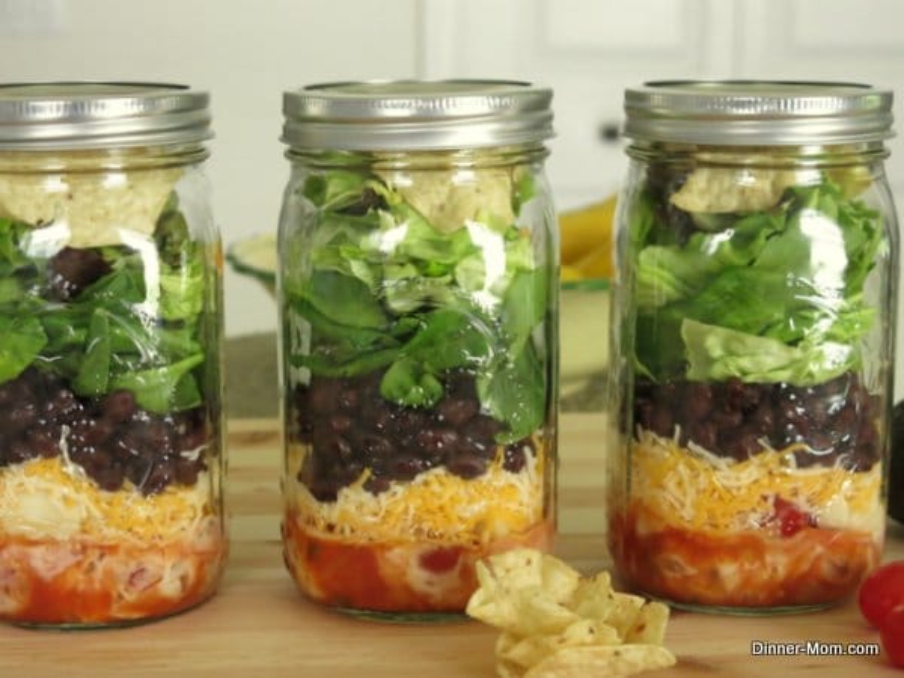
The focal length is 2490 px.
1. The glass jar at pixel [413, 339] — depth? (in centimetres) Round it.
82 cm.
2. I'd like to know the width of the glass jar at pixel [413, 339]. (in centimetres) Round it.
9 cm.
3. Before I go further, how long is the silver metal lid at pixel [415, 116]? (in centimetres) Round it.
9 cm.
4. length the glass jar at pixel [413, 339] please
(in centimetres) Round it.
18 cm.
